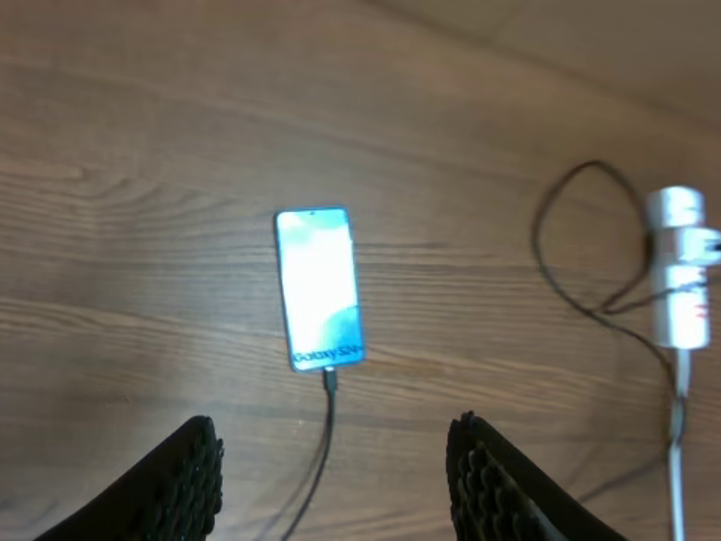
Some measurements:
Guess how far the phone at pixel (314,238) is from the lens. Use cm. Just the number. 48.3
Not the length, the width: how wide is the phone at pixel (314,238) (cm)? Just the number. 7.4
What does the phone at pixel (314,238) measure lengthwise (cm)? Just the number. 15.6
